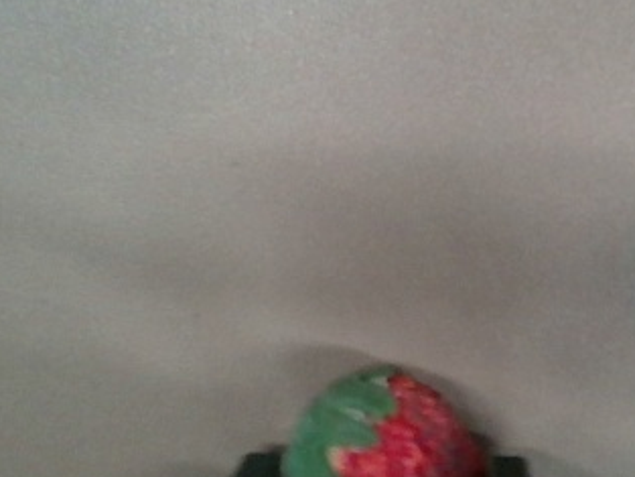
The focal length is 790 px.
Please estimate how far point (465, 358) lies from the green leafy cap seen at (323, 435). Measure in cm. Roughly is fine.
Estimated: 3 cm.
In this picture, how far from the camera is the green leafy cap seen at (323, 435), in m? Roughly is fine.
Around 0.15 m.
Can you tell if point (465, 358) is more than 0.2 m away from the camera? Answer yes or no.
no
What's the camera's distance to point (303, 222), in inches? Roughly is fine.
Depth: 6 in.
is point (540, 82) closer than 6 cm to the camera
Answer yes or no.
no
